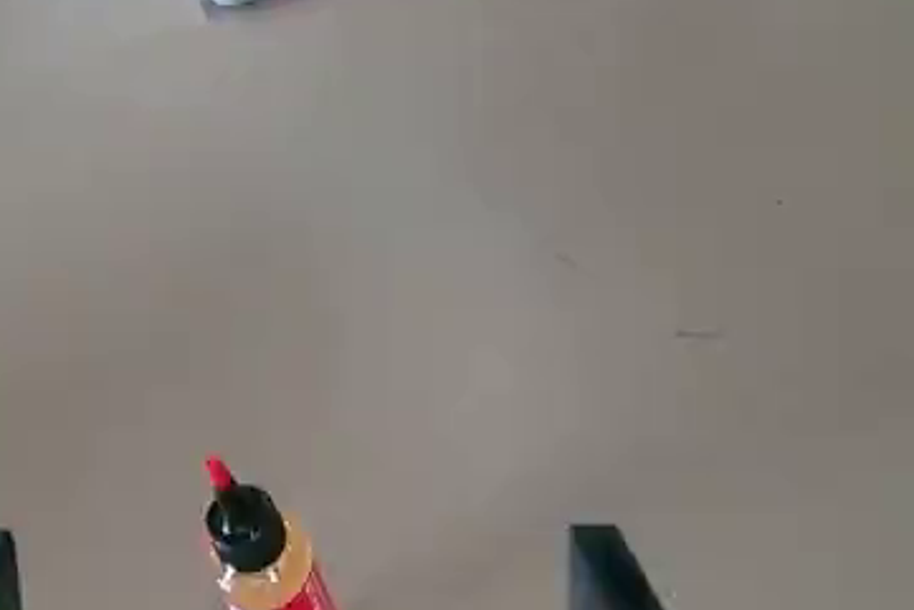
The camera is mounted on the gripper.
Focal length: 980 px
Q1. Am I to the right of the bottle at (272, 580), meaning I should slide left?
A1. yes

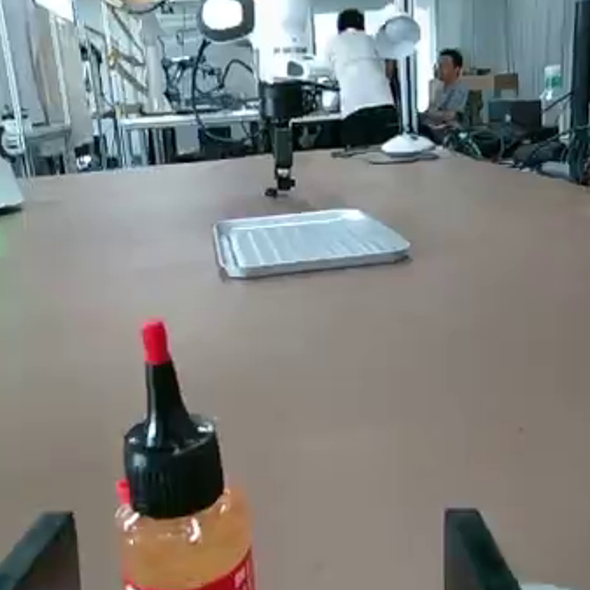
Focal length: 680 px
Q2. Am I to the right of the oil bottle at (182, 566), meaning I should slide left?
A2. yes

